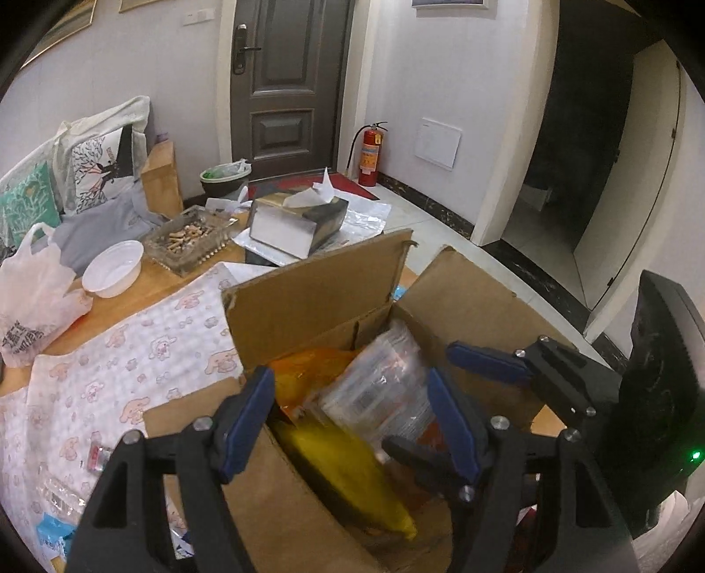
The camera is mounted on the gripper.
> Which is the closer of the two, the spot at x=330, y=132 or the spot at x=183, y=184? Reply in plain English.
In the comparison between the spot at x=330, y=132 and the spot at x=183, y=184, the closer to the camera is the spot at x=183, y=184.
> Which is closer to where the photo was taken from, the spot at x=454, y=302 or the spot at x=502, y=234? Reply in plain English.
Out of the spot at x=454, y=302 and the spot at x=502, y=234, closest to the camera is the spot at x=454, y=302.
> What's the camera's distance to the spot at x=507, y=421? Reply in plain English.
In this image, the depth of the spot at x=507, y=421 is roughly 2.9 inches.
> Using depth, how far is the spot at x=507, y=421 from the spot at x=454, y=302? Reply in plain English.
As the crow flies, the spot at x=507, y=421 to the spot at x=454, y=302 is 5.3 inches.
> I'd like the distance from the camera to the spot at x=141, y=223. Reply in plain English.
The camera depth at the spot at x=141, y=223 is 28.6 inches.
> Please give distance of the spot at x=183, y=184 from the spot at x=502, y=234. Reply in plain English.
The 3D distance between the spot at x=183, y=184 and the spot at x=502, y=234 comes to 84.0 inches.
